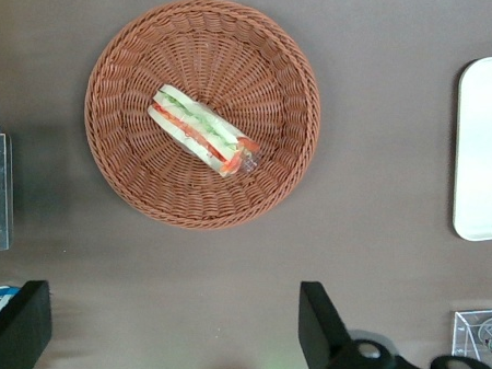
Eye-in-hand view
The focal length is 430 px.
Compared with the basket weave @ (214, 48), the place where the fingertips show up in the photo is lower.
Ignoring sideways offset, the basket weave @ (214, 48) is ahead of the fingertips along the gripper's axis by 405 millimeters.
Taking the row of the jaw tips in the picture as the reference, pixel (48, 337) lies below it.
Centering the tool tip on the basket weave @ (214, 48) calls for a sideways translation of 21 millimeters right.
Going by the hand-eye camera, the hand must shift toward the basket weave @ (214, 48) up.
